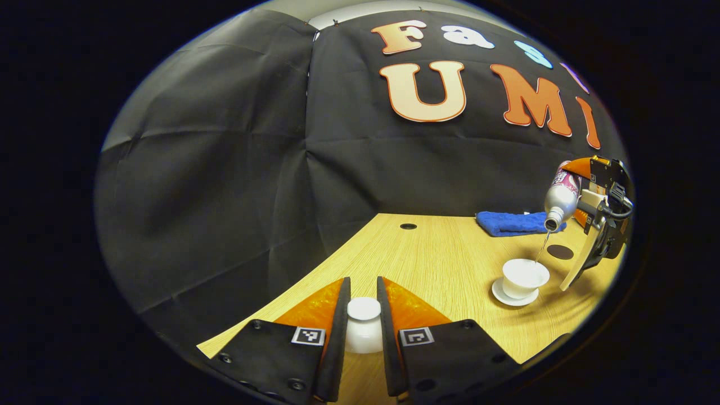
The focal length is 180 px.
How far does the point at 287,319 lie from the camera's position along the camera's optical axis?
76 millimetres

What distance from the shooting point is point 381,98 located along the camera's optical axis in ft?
1.819

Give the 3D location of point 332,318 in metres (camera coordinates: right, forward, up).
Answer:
(-0.016, 0.082, -0.072)

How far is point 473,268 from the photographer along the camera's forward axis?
296 mm

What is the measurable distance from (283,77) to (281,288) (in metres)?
0.842

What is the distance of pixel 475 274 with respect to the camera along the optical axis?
0.897 ft

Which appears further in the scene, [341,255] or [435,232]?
[435,232]

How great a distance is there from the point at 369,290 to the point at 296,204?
456mm

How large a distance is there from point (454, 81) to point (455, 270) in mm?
681

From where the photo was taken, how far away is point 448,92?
462 millimetres

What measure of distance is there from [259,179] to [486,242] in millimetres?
664

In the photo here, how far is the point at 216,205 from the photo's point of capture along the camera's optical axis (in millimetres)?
324

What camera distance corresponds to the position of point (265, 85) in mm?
381

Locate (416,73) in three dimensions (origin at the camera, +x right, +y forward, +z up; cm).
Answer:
(20.5, 47.3, 56.0)

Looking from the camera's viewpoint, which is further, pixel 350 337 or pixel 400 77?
pixel 400 77

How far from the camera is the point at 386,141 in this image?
0.610 m

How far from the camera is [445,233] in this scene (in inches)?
19.98

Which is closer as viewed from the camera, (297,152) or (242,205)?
(242,205)

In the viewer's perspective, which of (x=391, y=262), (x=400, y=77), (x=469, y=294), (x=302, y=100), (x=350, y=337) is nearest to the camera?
(x=350, y=337)

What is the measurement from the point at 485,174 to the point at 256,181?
0.743m

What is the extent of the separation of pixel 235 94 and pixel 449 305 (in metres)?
0.697

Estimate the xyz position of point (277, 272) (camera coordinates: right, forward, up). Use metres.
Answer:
(-0.274, 0.505, -0.248)

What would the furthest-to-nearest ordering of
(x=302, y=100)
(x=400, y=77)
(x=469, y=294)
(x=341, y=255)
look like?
(x=302, y=100) > (x=400, y=77) > (x=341, y=255) > (x=469, y=294)
